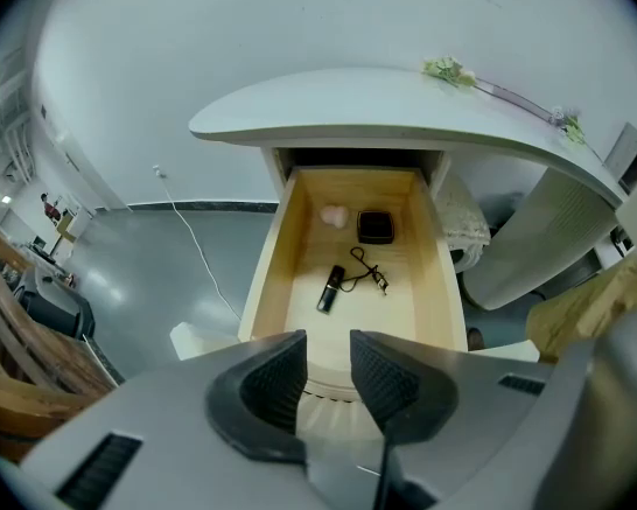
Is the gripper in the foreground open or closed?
Open

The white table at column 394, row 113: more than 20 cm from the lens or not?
No.

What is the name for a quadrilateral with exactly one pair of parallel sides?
It is called a trapezoid, or a trapezium in British English.

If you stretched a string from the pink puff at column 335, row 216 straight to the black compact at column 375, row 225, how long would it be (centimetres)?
7.4

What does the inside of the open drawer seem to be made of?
Light-coloured wood

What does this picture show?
A gripper faces an open drawer under a white tabletop, with a few small items lying inside the drawer.

